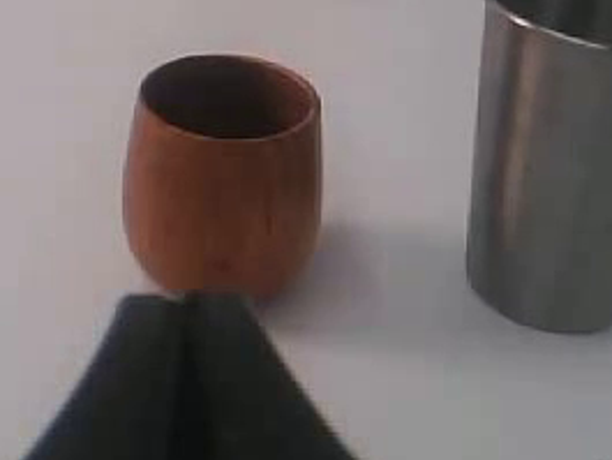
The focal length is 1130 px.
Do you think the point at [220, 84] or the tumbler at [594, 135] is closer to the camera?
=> I'd say the tumbler at [594, 135].
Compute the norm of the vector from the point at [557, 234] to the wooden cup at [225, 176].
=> Roughly 112 millimeters.
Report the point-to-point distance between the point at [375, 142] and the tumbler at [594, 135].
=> Looks like 172 millimeters.
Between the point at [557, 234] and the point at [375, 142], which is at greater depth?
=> The point at [375, 142] is deeper.
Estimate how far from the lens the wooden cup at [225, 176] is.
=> Looks like 376 millimeters.
